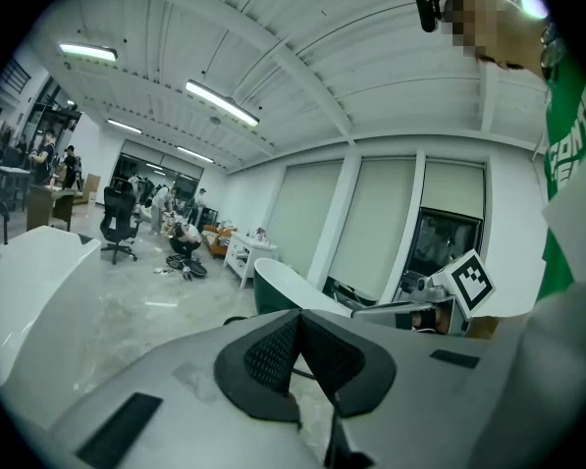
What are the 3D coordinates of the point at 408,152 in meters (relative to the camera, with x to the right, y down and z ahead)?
(1.441, -1.044, 1.444)

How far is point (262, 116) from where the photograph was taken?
2.147 metres

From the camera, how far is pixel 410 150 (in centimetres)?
139.5

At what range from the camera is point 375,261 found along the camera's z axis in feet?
5.243

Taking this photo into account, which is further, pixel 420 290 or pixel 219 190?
pixel 219 190

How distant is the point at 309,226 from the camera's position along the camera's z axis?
2.420 metres

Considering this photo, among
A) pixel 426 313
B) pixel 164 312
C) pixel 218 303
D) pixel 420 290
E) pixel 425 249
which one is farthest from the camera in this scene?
pixel 218 303

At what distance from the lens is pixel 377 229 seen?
1.667m

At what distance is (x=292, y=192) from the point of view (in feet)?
9.611

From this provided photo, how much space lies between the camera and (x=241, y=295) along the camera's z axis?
206.9 centimetres

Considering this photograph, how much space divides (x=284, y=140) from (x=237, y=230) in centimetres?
253.8

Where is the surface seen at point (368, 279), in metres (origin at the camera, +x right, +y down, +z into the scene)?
(0.900, 0.530, 1.607)

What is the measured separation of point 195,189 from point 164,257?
3.670 m

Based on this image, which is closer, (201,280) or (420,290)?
(420,290)

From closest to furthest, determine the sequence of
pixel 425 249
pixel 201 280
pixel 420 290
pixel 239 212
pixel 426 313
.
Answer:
pixel 426 313 → pixel 420 290 → pixel 425 249 → pixel 201 280 → pixel 239 212

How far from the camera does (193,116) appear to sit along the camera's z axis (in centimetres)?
237.7

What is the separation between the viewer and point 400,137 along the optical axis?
143.9 cm

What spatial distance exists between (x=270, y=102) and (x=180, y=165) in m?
4.673

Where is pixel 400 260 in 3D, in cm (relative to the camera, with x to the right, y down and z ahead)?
(106.9, 25.2, 126.2)

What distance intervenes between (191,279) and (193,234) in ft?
3.027

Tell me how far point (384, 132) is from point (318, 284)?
7.025 feet

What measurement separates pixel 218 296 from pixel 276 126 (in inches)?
115.85

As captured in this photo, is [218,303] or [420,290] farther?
[218,303]
